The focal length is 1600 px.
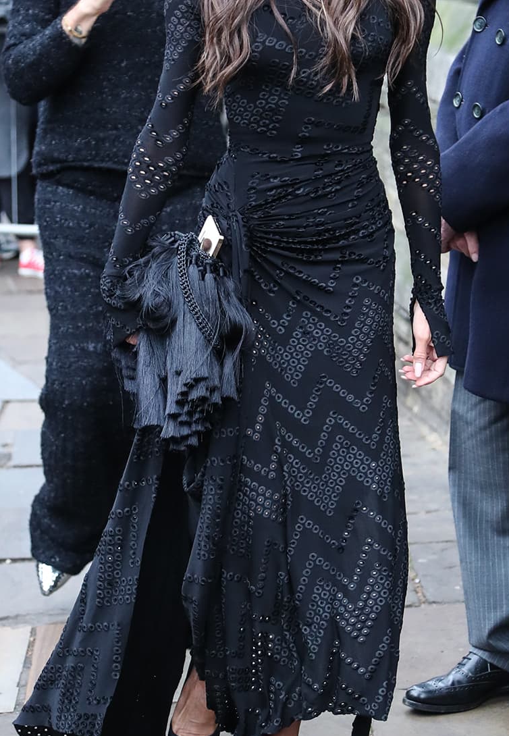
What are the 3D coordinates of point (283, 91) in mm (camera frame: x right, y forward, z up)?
(55, 2989, 520)

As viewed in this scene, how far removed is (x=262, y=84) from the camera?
2.99m

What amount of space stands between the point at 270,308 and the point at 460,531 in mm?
1038

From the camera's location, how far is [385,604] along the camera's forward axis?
3050 mm

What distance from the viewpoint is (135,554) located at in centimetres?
308

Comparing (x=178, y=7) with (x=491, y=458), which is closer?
(x=178, y=7)

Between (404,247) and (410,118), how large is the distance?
11.0ft

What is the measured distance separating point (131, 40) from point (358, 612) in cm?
166

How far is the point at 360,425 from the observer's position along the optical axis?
10.0 ft

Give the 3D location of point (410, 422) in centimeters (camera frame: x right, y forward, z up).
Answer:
(62, 634, -22)

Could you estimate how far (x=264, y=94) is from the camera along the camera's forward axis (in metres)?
3.00

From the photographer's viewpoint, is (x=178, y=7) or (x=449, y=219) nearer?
(x=178, y=7)

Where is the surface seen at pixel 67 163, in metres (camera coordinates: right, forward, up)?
(-0.47, 4.03, 0.52)

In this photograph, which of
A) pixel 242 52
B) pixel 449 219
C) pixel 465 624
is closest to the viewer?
pixel 242 52

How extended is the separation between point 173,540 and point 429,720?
95cm

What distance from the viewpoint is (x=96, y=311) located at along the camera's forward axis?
13.2 ft

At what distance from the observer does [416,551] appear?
15.9 feet

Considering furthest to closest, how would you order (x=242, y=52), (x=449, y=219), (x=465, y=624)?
(x=465, y=624), (x=449, y=219), (x=242, y=52)

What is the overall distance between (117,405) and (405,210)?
44.7 inches

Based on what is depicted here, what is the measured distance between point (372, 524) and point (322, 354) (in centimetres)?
34

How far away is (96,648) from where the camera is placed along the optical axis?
309 centimetres

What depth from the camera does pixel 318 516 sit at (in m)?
3.05

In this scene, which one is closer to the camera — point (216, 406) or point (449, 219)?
point (216, 406)
